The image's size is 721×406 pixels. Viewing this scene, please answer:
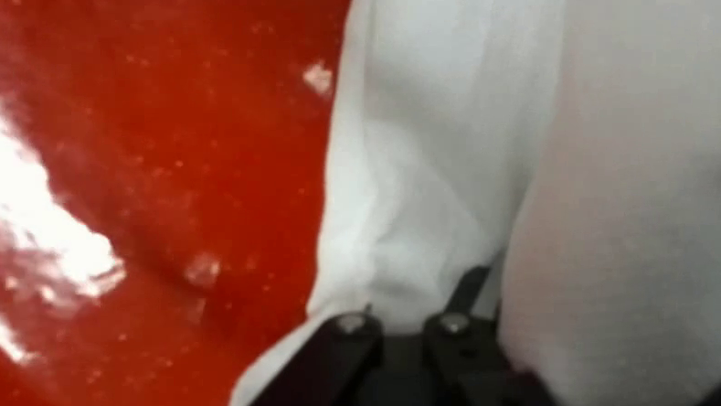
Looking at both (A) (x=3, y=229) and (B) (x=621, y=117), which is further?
(A) (x=3, y=229)

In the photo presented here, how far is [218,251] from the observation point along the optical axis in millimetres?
162

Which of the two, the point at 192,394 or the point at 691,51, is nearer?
the point at 691,51

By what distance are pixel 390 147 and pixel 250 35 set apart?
43 mm

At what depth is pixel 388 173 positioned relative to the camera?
15.2 centimetres

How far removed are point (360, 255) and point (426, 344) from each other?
0.034 m

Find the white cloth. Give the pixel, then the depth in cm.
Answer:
(660, 90), 9.4 cm

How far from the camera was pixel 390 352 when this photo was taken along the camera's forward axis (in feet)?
0.423

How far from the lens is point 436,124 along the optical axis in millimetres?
143

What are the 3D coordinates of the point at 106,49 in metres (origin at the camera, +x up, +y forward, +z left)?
(0.034, 0.156, 0.056)

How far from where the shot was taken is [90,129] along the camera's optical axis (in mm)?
156

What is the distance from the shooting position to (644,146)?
9.5 cm

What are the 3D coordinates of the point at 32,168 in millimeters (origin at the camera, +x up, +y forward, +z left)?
(7, 155, 71)

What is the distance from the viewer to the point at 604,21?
0.103m

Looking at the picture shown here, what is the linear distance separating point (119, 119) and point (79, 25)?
2.2 centimetres

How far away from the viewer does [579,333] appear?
0.104 metres

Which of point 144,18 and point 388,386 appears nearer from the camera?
point 388,386
